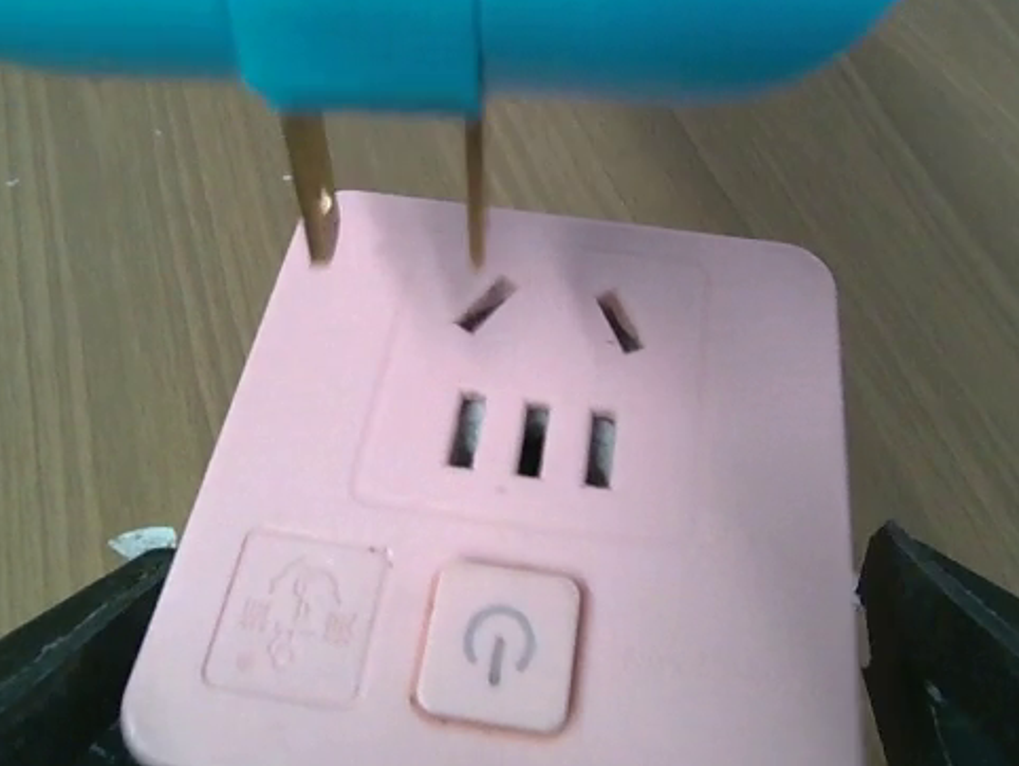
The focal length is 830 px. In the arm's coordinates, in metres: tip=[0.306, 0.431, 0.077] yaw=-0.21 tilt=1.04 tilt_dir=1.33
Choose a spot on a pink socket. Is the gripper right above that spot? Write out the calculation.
Pink socket: at (550, 498)
Where the gripper would land: (536, 594)
Error right in the image ~ 0.001 m
Error up in the image ~ 0.001 m
Image right, in the arm's axes = (cos(yaw), sin(yaw)) = (cos(-0.21), sin(-0.21)) = (0.978, -0.208)
Image up, in the arm's axes = (-sin(yaw), cos(yaw)) = (0.208, 0.978)
Move = error right * image right + error up * image up = 0.001 * (0.978, -0.208) + 0.001 * (0.208, 0.978) = (0.001, 0.001) m
Target = tip + move = (0.306, 0.431) + (0.001, 0.001) = (0.307, 0.432) m
Length of the move = sqrt(0.001**2 + 0.001**2) = 0.001 m
Lined up (within 0.02 m)? 0.001 < 0.02, so yes
